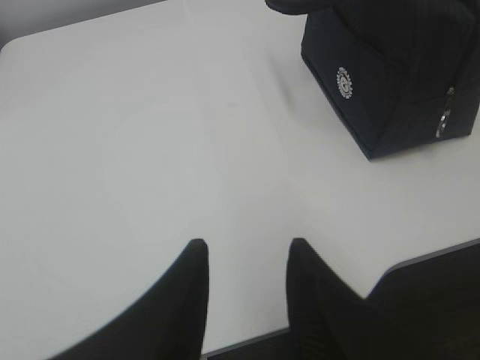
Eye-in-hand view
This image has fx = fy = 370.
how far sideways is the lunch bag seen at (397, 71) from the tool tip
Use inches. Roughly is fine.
Right by 5 inches

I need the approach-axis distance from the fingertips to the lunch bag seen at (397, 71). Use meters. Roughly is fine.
0.24 meters

